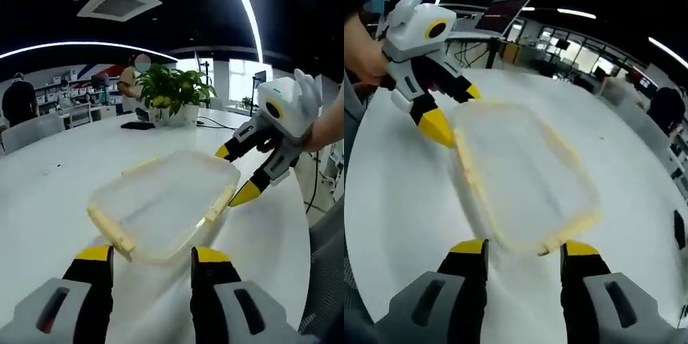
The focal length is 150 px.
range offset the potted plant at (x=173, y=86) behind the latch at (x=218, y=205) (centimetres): 45.8
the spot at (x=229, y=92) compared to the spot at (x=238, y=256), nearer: spot at (x=238, y=256)
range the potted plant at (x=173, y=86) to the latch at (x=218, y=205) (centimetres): 62.0
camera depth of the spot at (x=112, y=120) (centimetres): 92.5
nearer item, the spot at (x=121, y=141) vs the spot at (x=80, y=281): spot at (x=80, y=281)
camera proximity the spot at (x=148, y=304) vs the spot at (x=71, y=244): spot at (x=148, y=304)
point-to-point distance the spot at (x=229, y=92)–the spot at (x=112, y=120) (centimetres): 526.9
